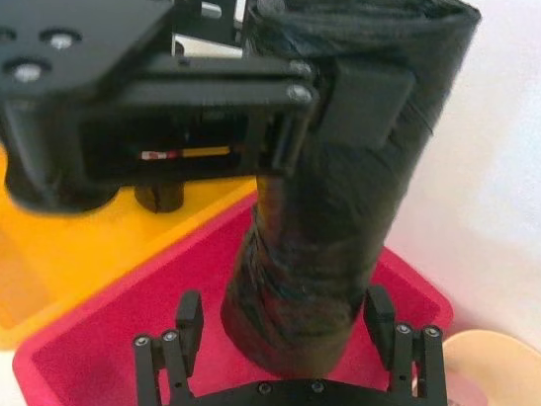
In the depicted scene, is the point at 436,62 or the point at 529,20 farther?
the point at 529,20

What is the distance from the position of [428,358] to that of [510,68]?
0.173m

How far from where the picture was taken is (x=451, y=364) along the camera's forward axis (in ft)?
0.899

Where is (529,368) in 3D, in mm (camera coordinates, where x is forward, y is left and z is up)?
(254, -172, -111)

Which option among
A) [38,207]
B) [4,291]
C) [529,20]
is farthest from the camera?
[4,291]

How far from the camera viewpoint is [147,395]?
0.337 feet

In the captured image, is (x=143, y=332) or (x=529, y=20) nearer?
(x=529, y=20)

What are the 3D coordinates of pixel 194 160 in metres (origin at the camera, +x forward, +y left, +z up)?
(0.075, 0.015, 0.008)

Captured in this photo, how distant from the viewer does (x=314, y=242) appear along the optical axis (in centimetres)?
12.1

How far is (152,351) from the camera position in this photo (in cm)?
11.9

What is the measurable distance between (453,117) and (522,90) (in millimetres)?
42

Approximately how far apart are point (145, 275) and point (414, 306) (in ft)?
0.648

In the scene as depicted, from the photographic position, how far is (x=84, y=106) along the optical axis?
0.216 feet

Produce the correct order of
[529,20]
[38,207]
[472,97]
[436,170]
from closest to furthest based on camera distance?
[38,207], [529,20], [472,97], [436,170]

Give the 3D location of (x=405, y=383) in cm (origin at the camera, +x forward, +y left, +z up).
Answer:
(10.4, -3.6, -4.9)

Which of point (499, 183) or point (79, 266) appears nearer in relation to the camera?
point (499, 183)

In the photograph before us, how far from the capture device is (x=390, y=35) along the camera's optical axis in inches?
3.04

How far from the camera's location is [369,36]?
77mm

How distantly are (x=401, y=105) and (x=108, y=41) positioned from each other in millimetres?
62

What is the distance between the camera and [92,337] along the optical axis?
0.828 feet

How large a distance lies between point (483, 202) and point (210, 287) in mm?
217

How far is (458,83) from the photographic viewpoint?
0.233 meters
